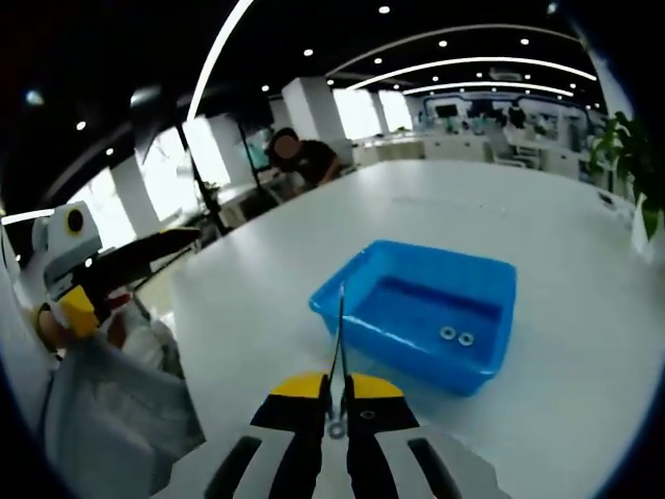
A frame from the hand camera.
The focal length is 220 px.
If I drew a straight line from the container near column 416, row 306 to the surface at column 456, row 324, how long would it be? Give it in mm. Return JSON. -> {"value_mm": 52}
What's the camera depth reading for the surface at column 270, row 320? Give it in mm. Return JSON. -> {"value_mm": 276}
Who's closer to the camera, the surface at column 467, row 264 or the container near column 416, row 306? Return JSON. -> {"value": "surface at column 467, row 264"}
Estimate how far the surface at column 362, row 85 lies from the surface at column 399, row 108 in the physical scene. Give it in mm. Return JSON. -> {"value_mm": 1342}
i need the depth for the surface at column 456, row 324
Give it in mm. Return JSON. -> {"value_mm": 190}
